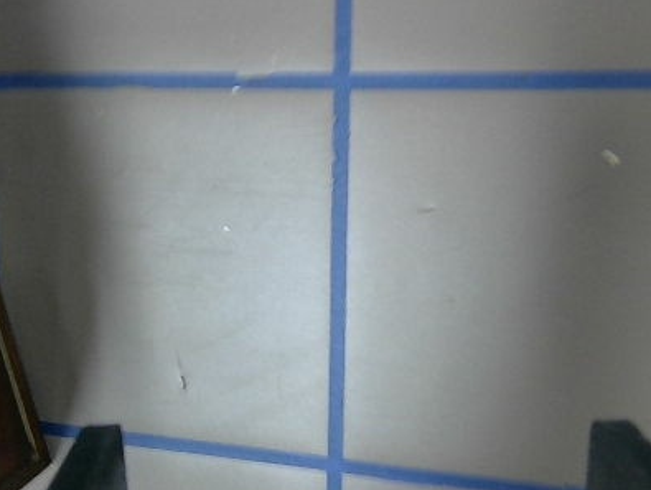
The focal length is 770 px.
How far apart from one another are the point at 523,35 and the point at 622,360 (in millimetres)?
190

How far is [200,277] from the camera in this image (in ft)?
1.592

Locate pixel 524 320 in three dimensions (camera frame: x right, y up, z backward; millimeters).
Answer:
(115, -44, -450)

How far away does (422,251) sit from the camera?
454mm

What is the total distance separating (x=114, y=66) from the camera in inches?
18.49

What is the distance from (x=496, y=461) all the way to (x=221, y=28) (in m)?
0.306

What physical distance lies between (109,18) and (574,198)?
29.2 cm

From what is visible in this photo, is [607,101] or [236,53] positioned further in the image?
[236,53]

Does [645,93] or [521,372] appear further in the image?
[521,372]

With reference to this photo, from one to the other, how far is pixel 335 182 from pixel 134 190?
12.9 centimetres

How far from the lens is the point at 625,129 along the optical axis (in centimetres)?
42.1

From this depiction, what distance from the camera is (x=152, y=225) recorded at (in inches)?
19.09

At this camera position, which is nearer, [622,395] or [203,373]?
[622,395]

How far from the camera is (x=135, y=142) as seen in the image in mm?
476

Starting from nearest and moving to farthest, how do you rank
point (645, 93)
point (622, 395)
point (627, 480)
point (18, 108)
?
point (627, 480)
point (645, 93)
point (622, 395)
point (18, 108)

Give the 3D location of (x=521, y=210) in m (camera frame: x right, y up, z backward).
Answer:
(0.110, 0.019, -0.439)

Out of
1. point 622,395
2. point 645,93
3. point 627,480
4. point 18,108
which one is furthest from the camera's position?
point 18,108

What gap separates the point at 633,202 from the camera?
427 millimetres

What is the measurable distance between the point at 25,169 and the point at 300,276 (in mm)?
193

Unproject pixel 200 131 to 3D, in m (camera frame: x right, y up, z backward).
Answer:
(-0.076, 0.069, -0.467)

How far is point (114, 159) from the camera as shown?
48.1 centimetres

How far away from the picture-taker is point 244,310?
484mm

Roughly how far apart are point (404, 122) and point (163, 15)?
0.515ft
